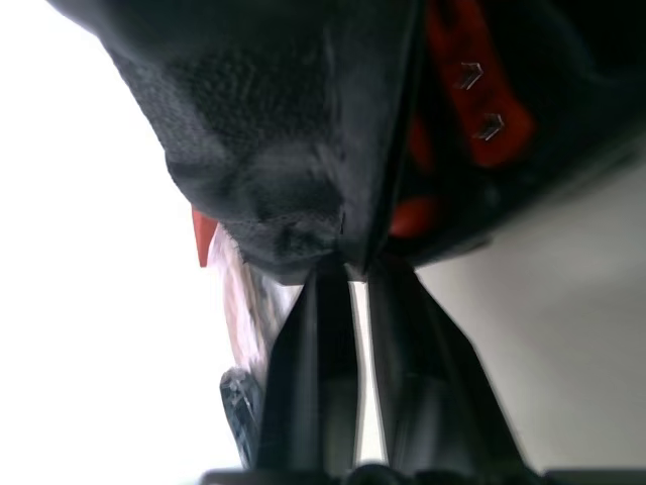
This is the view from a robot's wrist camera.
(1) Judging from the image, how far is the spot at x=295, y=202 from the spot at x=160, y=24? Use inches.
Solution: 1.7 in
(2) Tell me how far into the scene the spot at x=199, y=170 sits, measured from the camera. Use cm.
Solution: 8.5 cm
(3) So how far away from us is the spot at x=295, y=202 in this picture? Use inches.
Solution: 3.5 in
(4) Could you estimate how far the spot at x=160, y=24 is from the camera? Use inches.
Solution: 2.8 in
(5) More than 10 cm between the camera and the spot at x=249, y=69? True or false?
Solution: false
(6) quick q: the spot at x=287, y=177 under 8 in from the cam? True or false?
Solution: true
